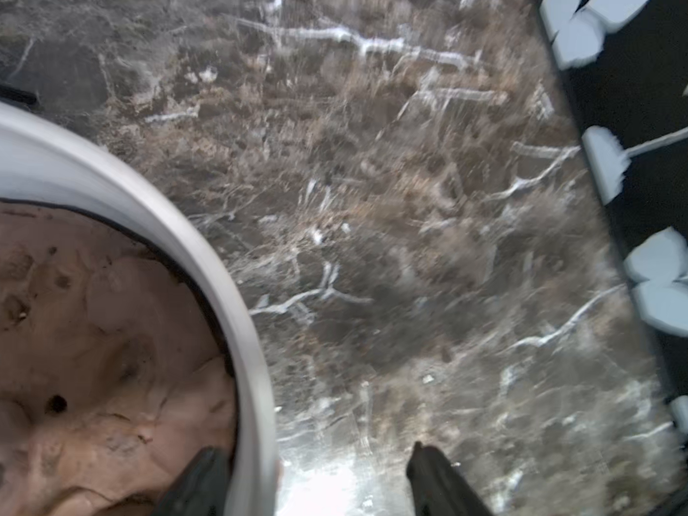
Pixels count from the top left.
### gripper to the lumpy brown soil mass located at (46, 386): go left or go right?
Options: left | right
left

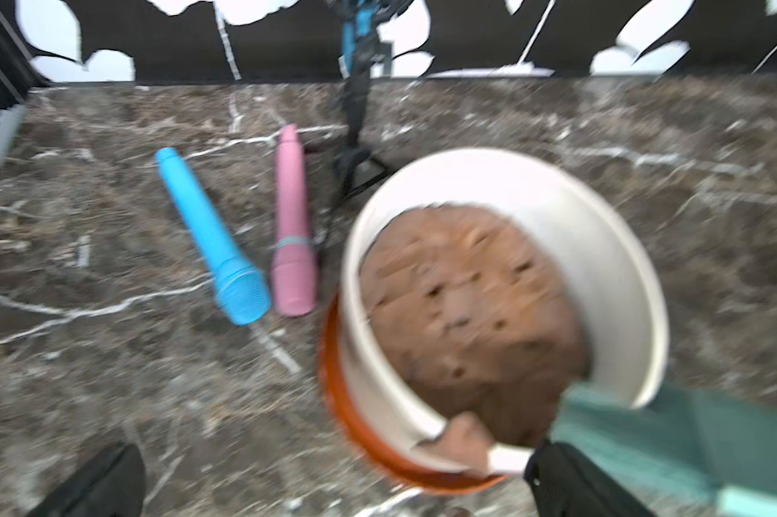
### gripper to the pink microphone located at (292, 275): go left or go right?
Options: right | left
left

